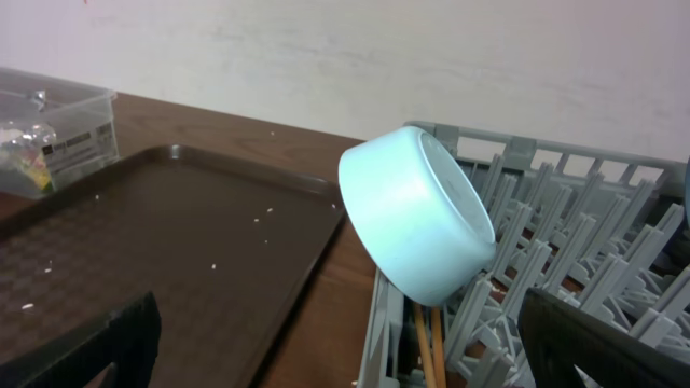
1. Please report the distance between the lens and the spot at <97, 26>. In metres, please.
0.664 metres, roughly.
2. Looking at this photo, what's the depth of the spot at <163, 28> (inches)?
Roughly 24.8 inches.
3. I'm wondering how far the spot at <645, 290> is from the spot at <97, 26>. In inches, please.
~36.4 inches
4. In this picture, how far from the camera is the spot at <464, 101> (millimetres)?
554 millimetres, roughly.
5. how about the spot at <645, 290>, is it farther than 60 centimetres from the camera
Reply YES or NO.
NO
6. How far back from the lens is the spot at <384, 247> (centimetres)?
Its depth is about 19.2 centimetres.
